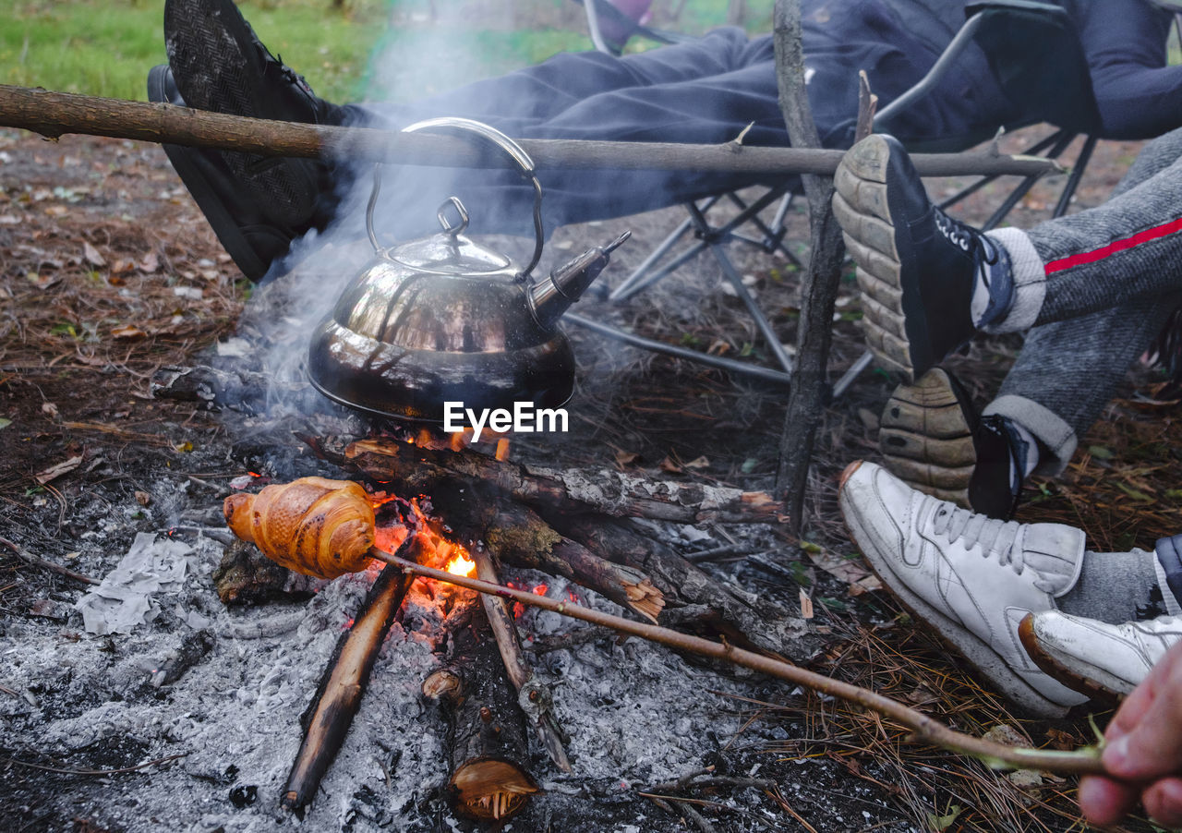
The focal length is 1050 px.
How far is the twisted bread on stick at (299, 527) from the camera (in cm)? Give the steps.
Edges: (225, 518), (374, 518)
Real size ≈ 10.8 cm
Size in pixels = 374 - 225 = 149 px
Depth = focal length * real size / size in pixels = 1050 * 10.8 / 149 = 76.1 cm
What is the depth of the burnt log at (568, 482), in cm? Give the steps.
Edges: (314, 452), (783, 519)
Real size ≈ 38.2 cm
Size in pixels = sqrt((783 - 314)^2 + (519 - 452)^2) = 474 px
Depth = focal length * real size / size in pixels = 1050 * 38.2 / 474 = 84.6 cm
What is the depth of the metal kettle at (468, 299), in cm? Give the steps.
Edges: (495, 129), (388, 417)
Real size ≈ 23.1 cm
Size in pixels = sqrt((495 - 388)^2 + (417 - 129)^2) = 307 px
Depth = focal length * real size / size in pixels = 1050 * 23.1 / 307 = 79.0 cm
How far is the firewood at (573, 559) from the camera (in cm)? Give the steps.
Edges: (485, 528), (665, 603)
Real size ≈ 15.5 cm
Size in pixels = sqrt((665 - 485)^2 + (603 - 528)^2) = 195 px
Depth = focal length * real size / size in pixels = 1050 * 15.5 / 195 = 83.5 cm
